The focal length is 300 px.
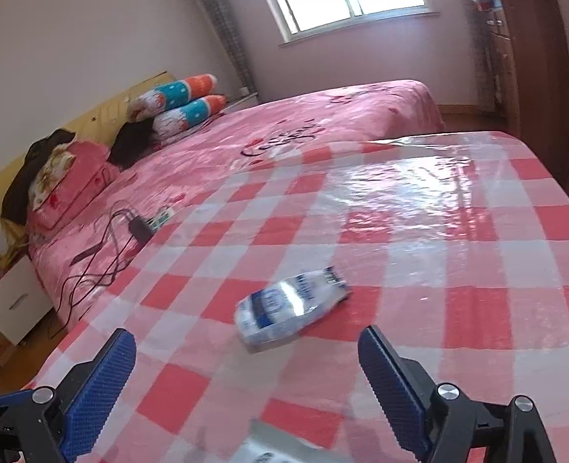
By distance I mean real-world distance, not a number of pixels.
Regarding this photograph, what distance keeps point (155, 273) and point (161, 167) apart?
1.21m

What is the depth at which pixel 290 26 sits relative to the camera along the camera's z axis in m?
2.43

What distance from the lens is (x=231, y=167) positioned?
3.133ft

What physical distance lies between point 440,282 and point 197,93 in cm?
230.9

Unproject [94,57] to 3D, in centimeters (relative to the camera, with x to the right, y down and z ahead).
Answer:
(-151.4, -149.5, 182.4)

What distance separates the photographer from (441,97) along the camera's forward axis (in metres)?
2.07

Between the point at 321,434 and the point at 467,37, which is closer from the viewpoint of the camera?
the point at 321,434

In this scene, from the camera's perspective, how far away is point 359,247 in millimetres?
292

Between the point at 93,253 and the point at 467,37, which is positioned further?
the point at 467,37

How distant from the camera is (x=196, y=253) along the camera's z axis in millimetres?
390

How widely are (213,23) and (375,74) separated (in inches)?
66.86

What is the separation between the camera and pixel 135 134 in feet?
6.53

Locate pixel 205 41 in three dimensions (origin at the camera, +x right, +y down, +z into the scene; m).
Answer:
(-0.767, -2.018, 2.643)

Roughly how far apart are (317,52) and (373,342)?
2856 millimetres

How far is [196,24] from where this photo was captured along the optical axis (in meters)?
2.53

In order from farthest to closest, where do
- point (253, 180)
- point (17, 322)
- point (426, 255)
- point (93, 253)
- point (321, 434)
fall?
1. point (17, 322)
2. point (93, 253)
3. point (253, 180)
4. point (426, 255)
5. point (321, 434)

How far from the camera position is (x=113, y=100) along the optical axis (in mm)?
2018

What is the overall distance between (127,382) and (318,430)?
0.19 m

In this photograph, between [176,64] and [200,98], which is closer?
[200,98]

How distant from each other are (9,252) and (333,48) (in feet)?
9.79

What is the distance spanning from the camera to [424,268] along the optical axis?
23.9cm

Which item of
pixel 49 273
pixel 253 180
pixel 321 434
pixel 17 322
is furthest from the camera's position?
pixel 17 322

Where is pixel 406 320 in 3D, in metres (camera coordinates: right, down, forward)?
(0.092, 0.064, 0.205)
